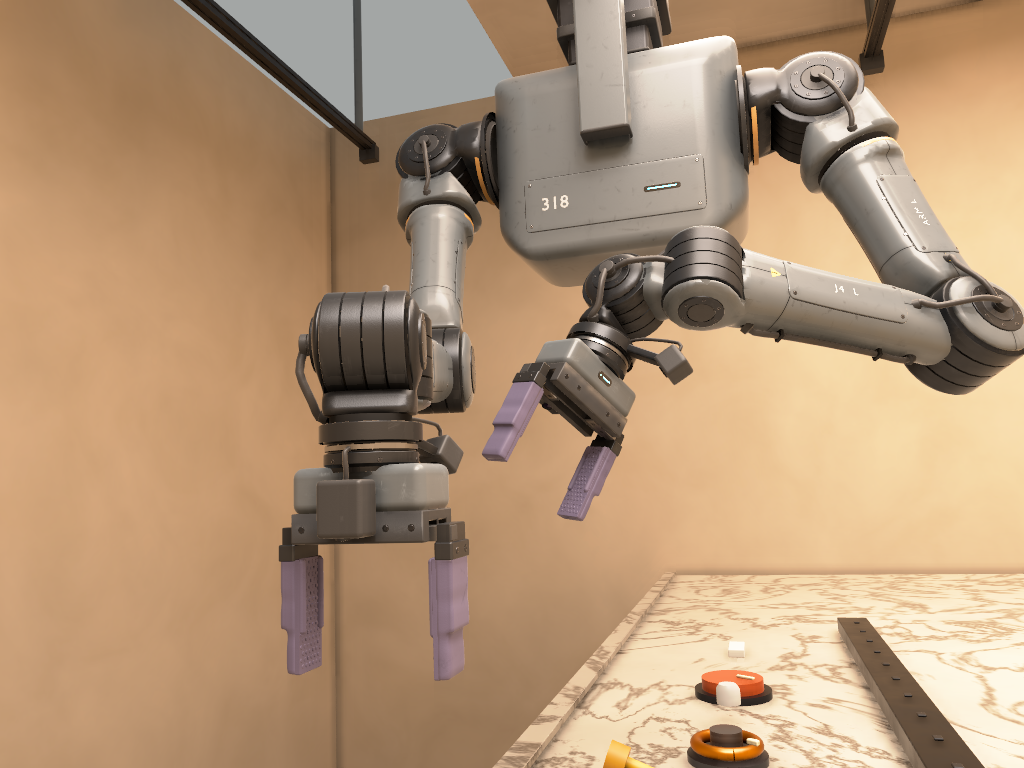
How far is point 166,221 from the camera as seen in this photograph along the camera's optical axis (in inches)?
87.20

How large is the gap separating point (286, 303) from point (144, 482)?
0.919 metres

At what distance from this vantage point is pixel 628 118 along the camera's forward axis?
92.4 cm

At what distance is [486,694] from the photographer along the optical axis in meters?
2.713

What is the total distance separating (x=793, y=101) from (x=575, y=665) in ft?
7.121

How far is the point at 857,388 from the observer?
8.087 ft

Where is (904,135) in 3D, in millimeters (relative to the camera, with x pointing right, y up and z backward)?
(1282, 812, -2508)

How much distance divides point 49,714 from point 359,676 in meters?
1.273

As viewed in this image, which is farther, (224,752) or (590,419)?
(224,752)

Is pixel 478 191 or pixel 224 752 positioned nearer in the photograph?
pixel 478 191

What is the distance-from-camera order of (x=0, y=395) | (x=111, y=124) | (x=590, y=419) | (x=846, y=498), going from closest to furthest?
(x=590, y=419) < (x=0, y=395) < (x=111, y=124) < (x=846, y=498)

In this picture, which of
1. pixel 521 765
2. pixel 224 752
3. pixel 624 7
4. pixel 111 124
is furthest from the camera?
pixel 224 752

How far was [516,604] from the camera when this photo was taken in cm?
271.7

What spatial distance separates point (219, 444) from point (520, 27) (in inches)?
65.16

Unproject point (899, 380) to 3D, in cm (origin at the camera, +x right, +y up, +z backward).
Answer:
(122.7, 1.1, -243.1)

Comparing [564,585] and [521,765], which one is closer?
[521,765]

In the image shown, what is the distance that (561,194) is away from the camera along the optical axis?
97.1 cm

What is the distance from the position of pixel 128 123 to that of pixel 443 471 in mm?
2030

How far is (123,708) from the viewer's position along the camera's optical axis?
193.4 cm

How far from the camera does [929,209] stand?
82.8 centimetres

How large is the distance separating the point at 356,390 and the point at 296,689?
8.080 feet

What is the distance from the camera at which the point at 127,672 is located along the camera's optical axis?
6.413ft

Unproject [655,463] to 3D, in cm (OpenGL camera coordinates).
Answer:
(49.1, -27.2, -262.8)
